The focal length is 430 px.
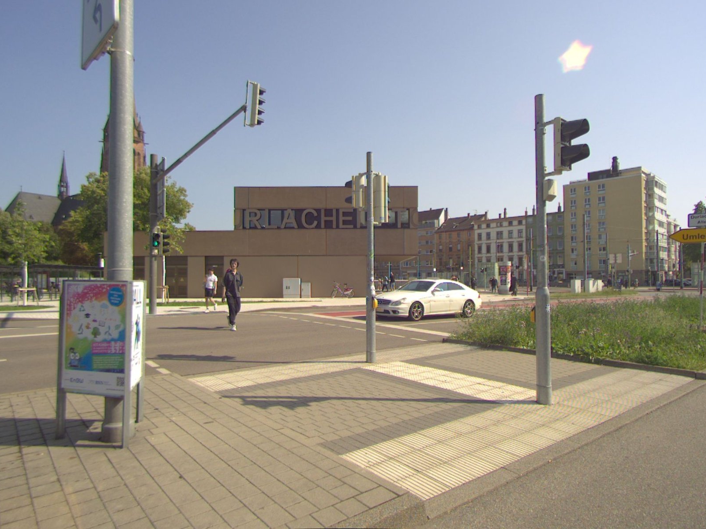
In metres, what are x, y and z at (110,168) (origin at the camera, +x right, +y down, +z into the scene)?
(-1.96, -0.75, 3.49)

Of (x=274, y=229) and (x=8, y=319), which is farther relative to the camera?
(x=274, y=229)

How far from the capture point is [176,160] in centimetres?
1525

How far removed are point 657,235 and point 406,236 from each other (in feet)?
64.5

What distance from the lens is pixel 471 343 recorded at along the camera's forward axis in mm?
9266

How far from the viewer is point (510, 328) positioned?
8.98 metres

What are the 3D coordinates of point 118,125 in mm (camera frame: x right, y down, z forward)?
(-1913, -1089, 3530)

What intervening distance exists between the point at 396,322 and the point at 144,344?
7178 mm

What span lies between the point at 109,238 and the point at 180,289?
1140 inches

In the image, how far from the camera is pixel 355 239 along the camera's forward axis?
3047 cm

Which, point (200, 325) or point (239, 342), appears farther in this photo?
point (200, 325)

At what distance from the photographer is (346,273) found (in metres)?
30.3

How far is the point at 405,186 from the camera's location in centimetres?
3050

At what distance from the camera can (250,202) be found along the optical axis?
30.3m

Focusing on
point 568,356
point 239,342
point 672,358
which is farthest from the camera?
point 239,342

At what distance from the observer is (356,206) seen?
24.7 feet

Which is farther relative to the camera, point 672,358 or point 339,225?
point 339,225

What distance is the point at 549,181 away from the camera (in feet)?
16.5

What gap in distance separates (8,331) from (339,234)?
21.9m

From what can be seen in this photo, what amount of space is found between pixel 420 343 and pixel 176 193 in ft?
237

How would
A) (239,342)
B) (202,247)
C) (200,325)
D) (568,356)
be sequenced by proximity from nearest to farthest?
(568,356) < (239,342) < (200,325) < (202,247)

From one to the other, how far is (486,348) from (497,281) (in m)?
31.5

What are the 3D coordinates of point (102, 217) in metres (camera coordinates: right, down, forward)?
(-2.01, -0.37, 3.45)
